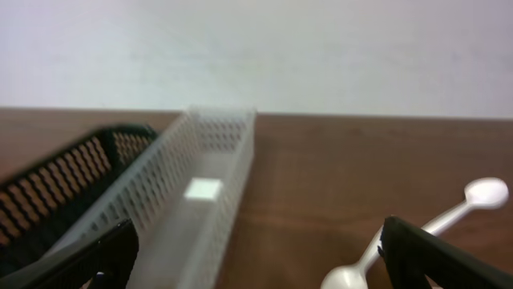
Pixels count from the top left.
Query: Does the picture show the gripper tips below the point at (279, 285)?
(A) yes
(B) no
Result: (B) no
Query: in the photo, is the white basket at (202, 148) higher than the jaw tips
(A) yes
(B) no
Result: (A) yes
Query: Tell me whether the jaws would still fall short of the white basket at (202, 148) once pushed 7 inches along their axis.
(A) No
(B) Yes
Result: (B) Yes
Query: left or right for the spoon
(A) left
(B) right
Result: (B) right
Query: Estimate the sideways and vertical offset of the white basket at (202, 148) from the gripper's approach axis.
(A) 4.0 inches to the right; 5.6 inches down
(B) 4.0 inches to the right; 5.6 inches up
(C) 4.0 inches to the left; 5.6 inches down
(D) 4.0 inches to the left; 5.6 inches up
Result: (C) 4.0 inches to the left; 5.6 inches down
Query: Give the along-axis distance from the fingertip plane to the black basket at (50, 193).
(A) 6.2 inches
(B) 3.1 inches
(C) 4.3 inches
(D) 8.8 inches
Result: (D) 8.8 inches
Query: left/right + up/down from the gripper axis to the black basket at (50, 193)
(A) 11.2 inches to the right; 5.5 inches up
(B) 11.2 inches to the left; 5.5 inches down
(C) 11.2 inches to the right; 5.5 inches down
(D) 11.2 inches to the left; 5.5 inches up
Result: (B) 11.2 inches to the left; 5.5 inches down
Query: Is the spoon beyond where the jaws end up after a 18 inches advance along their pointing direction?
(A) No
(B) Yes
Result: (A) No
